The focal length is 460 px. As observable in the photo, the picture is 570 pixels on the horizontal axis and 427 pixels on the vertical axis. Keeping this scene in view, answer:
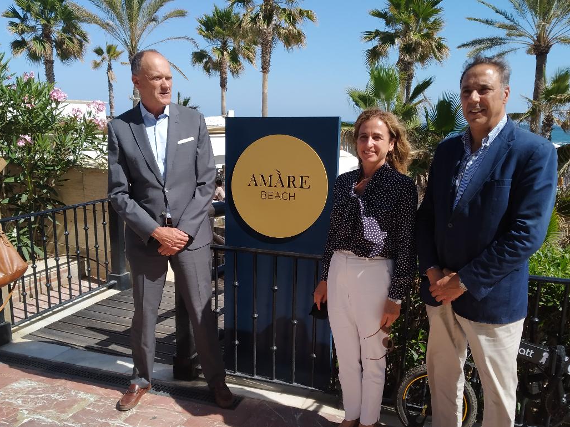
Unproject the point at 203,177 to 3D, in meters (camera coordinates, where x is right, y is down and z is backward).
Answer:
(-0.49, -0.22, -2.80)

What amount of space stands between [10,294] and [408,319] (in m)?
3.09

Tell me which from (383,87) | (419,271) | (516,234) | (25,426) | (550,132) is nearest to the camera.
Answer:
(516,234)

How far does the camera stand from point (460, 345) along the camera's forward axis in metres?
2.11

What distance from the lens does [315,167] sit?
2.80 meters

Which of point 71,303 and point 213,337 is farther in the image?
point 71,303

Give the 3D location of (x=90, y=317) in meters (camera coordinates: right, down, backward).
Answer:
(-1.92, 1.02, -4.55)

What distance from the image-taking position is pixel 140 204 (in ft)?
8.90

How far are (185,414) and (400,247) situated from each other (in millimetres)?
1656

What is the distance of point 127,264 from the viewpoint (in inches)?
223

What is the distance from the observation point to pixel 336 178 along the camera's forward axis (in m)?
2.77

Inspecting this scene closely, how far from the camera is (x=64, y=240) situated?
7.07 meters

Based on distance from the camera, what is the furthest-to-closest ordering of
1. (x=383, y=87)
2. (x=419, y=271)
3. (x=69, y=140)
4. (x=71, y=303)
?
1. (x=383, y=87)
2. (x=69, y=140)
3. (x=71, y=303)
4. (x=419, y=271)

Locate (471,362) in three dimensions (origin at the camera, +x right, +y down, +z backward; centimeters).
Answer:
(102, 82, -254)

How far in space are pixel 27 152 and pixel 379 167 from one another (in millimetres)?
6128

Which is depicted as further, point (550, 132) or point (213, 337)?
point (550, 132)

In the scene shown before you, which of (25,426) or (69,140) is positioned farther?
(69,140)

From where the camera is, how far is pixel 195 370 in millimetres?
3189

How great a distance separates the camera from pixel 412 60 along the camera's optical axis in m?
22.7

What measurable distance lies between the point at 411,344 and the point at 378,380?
0.51m

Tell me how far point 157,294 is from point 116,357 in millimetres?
1119

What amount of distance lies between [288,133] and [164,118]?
749mm

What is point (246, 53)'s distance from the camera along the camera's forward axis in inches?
1278
